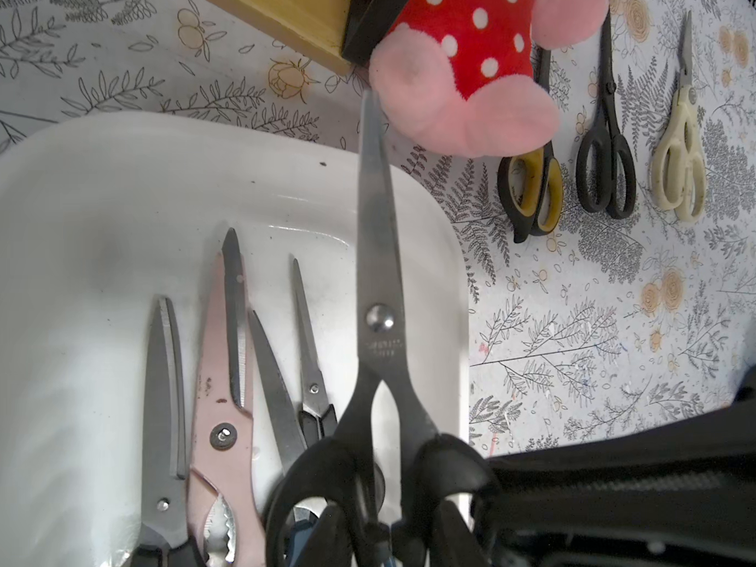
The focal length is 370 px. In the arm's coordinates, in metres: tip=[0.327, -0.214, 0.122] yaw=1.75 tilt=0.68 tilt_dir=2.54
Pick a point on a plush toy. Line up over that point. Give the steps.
Plush toy: pixel (467, 63)
Where the gripper would land: (385, 516)
Offset right in the picture: about 0.072 m
Offset up in the picture: about 0.158 m
Picture right, in the arm's axes = (cos(yaw), sin(yaw)) = (cos(1.75), sin(1.75)) = (-0.178, 0.984)
Picture up, in the arm's axes = (-sin(yaw), cos(yaw)) = (-0.984, -0.178)
Move = offset right * picture right + offset up * picture up = 0.072 * (-0.178, 0.984) + 0.158 * (-0.984, -0.178) = (-0.168, 0.043) m
Goal = tip + move = (0.327, -0.214) + (-0.168, 0.043) = (0.159, -0.171) m
Length of the move = sqrt((-0.168)^2 + 0.043^2) = 0.173 m
Lined up before the move (within 0.02 m)? 0.173 >= 0.02, so no
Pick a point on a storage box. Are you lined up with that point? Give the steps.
Storage box: pixel (80, 165)
Where the gripper would land: (385, 516)
Offset right in the picture: about -0.070 m
Offset up in the picture: about 0.089 m
Picture right, in the arm's axes = (cos(yaw), sin(yaw)) = (cos(1.75), sin(1.75)) = (-0.178, 0.984)
Picture up, in the arm's axes = (-sin(yaw), cos(yaw)) = (-0.984, -0.178)
Move = offset right * picture right + offset up * picture up = -0.070 * (-0.178, 0.984) + 0.089 * (-0.984, -0.178) = (-0.075, -0.085) m
Goal = tip + move = (0.327, -0.214) + (-0.075, -0.085) = (0.252, -0.299) m
Length of the move = sqrt((-0.075)^2 + (-0.085)^2) = 0.113 m
Lined up (within 0.02 m)? 0.113 >= 0.02, so no
